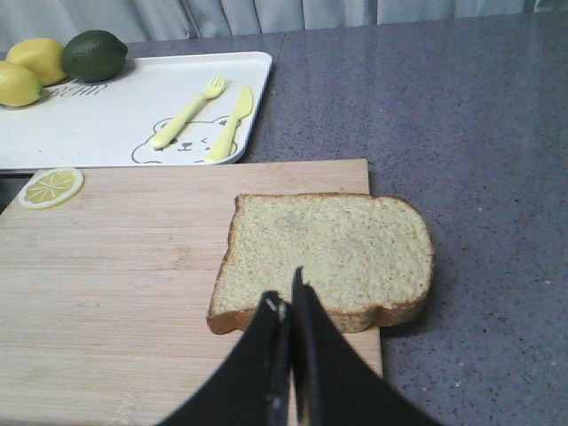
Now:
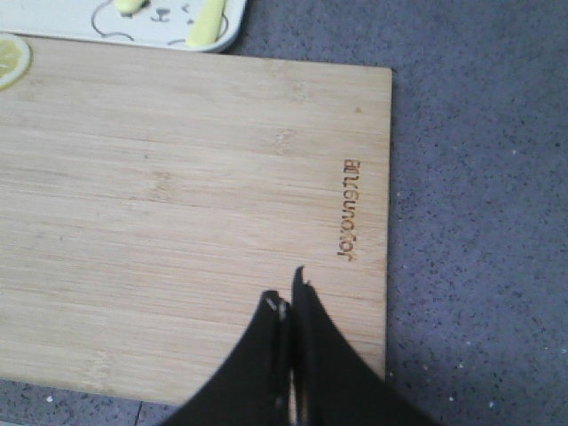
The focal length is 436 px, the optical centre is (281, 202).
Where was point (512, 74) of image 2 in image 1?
[469, 155]
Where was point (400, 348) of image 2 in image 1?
[399, 374]
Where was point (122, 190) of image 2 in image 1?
[150, 264]
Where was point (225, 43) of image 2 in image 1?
[235, 156]
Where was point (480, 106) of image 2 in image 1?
[446, 180]
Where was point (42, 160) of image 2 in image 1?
[86, 249]
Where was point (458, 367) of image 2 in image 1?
[455, 386]
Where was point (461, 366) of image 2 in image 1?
[457, 385]
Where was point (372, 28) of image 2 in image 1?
[350, 137]
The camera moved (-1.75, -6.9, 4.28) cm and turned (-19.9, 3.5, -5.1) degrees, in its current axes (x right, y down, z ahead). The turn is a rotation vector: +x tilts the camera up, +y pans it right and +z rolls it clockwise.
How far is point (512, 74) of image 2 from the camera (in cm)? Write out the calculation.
In image 1: (469, 155)
Lens distortion: small
With the camera's turn undone = (469, 155) rotated by (19.9, -3.5, 5.1) degrees = (465, 11)
Parallax in y = 11 - 74 = -63 px
Pixels from centre = 11 - 202 = -191 px
Depth = (focal length * move down - pixels from centre * move ahead) / parallax = (436 * (-6.9) - (-191) * 4.28) / (-63) = (-3008.4 - (-817.48)) / (-63) = -2190.92 / (-63) = 34.8 cm
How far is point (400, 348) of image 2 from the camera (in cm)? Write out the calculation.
In image 1: (399, 374)
Lens distortion: small
With the camera's turn undone = (399, 374) rotated by (19.9, -3.5, 5.1) degrees = (355, 221)
Parallax in y = 221 - 348 = -127 px
Pixels from centre = 221 - 202 = 19 px
Depth = (focal length * move down - pixels from centre * move ahead) / parallax = (436 * (-6.9) - 19 * 4.28) / (-127) = (-3008.4 - 81.32) / (-127) = -3089.72 / (-127) = 24.3 cm
